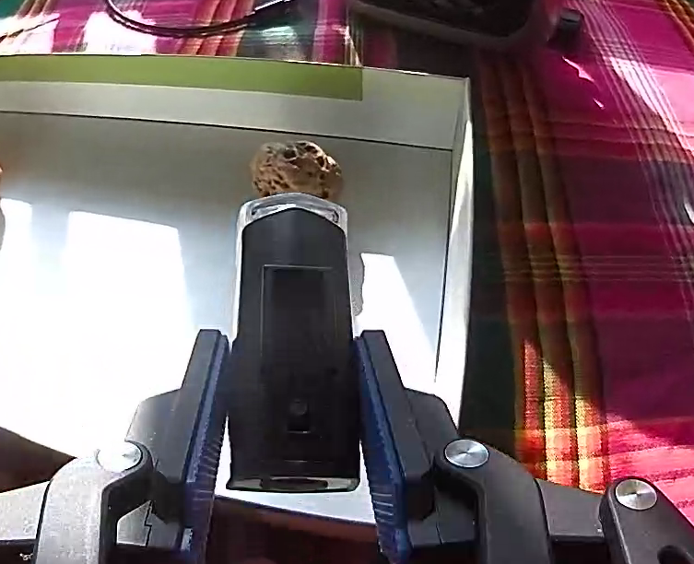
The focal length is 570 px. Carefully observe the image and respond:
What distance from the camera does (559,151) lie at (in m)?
0.218

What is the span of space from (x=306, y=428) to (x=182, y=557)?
0.133ft

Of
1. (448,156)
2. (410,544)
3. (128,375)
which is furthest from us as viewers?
(448,156)

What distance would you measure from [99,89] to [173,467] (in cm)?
18.6

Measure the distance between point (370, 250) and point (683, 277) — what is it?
0.118m

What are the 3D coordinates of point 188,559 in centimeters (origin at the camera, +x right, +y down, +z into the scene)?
(-2.1, 3.9, 7.0)

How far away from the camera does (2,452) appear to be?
14.0cm

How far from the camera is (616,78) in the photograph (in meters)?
0.246

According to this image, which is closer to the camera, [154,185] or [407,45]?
[154,185]

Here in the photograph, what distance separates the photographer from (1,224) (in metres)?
0.194

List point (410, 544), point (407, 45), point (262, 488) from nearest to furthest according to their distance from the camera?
point (410, 544) → point (262, 488) → point (407, 45)

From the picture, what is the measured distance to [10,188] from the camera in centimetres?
20.3

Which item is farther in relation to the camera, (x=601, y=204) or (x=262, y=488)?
(x=601, y=204)

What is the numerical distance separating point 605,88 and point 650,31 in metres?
0.079

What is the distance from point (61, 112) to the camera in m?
0.224

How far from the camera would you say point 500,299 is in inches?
7.15

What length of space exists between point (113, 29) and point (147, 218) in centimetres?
14.1

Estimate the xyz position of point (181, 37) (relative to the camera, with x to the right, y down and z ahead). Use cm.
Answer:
(-8.3, -12.3, 25.8)

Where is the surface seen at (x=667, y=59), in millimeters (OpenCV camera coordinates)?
(180, -113, 259)

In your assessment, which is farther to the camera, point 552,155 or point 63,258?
point 552,155

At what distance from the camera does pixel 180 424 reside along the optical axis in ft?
0.292

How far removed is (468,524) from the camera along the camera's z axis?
0.249 feet

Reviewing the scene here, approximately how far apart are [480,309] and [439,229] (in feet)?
0.105
